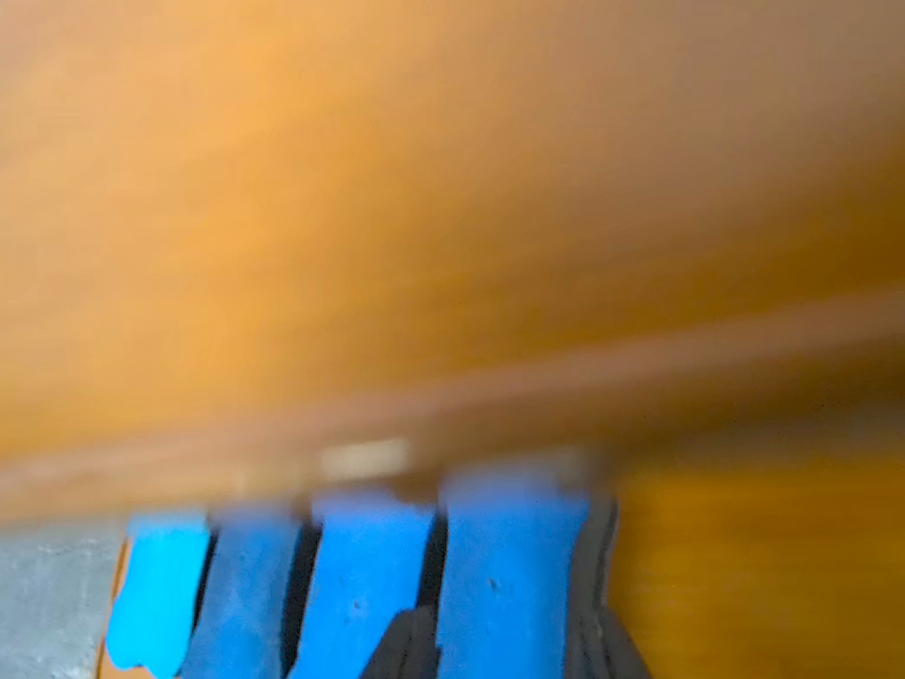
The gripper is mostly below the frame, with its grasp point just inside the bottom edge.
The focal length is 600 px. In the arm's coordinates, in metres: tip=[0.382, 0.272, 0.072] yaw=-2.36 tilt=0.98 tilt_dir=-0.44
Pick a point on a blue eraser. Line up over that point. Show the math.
Blue eraser: at (503, 667)
Where the gripper would land: (571, 641)
Offset right in the image ≈ -0.013 m
Offset up in the image ≈ -0.005 m
Image right, in the arm's axes = (cos(yaw), sin(yaw)) = (cos(-2.36), sin(-2.36)) = (-0.710, -0.704)
Image up, in the arm's axes = (-sin(yaw), cos(yaw)) = (0.704, -0.710)
Move = offset right * image right + offset up * image up = -0.013 * (-0.710, -0.704) + (-0.005) * (0.704, -0.710) = (0.006, 0.013) m
New position = tip + move = (0.382, 0.272) + (0.006, 0.013) = (0.388, 0.285) m
Distance to move = sqrt(0.006^2 + 0.013^2) = 0.014 m
Already lined up (within 0.02 m)? 0.014 < 0.02, so yes
